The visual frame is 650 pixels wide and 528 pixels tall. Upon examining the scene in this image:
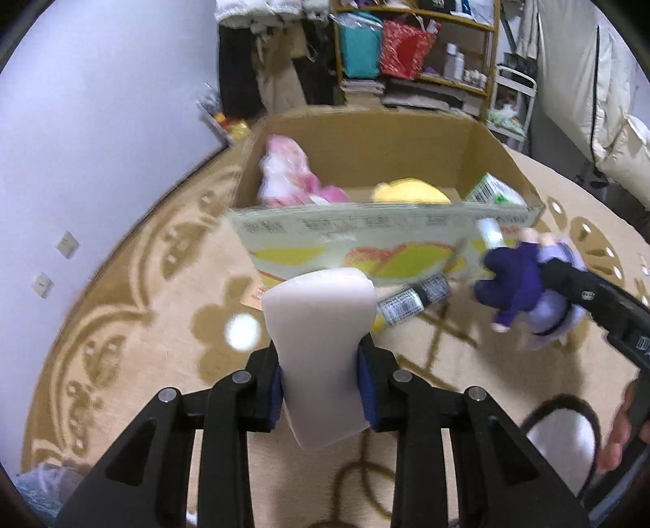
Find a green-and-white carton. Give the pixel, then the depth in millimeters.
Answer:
[493, 195], 146 millimeters

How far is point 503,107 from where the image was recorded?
730mm

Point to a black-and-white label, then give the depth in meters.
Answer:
[414, 303], 0.176 meters

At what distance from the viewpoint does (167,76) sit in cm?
70.5

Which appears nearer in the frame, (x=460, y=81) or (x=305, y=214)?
(x=305, y=214)

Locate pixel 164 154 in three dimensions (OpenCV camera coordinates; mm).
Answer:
(-727, -509, 913)

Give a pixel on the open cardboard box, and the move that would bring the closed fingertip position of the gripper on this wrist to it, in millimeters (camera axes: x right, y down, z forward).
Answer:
[365,235], offset (31, -55, 39)

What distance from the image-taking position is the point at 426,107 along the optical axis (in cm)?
91.6

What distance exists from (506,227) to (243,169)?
21.3 cm

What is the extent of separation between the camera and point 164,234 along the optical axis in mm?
319

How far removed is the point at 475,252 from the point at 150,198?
4.071ft

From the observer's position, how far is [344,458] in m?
0.151

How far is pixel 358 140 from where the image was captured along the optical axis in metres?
0.250

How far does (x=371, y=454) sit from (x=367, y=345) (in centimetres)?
12.7

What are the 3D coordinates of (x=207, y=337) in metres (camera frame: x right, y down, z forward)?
(-0.109, 0.069, 0.215)

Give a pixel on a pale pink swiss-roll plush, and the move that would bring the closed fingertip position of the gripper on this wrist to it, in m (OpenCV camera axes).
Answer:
[319,345], offset (-0.001, -0.002, -0.034)

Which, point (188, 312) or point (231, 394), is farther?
point (188, 312)

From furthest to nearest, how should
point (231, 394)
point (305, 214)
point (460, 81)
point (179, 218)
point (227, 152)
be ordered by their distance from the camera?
point (460, 81) > point (227, 152) > point (179, 218) > point (305, 214) > point (231, 394)

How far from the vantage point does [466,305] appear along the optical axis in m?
0.217

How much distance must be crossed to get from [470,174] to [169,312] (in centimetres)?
38.3

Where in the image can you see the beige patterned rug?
[142,308]

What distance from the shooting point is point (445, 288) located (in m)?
0.187

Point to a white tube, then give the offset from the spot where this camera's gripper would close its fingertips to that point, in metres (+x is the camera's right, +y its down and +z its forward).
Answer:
[490, 233], offset (0.117, -0.056, 0.013)
